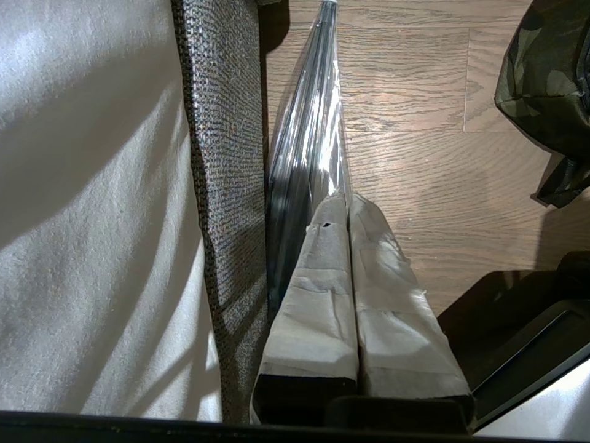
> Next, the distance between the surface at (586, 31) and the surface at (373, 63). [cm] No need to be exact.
24 centimetres.
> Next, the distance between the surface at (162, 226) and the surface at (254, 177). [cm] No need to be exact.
22 centimetres.
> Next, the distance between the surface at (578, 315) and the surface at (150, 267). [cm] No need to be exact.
37 centimetres.
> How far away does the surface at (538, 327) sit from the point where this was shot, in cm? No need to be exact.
38 centimetres.
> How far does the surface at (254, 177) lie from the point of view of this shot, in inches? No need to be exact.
16 inches.
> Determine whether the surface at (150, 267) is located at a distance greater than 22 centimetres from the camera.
Nope.
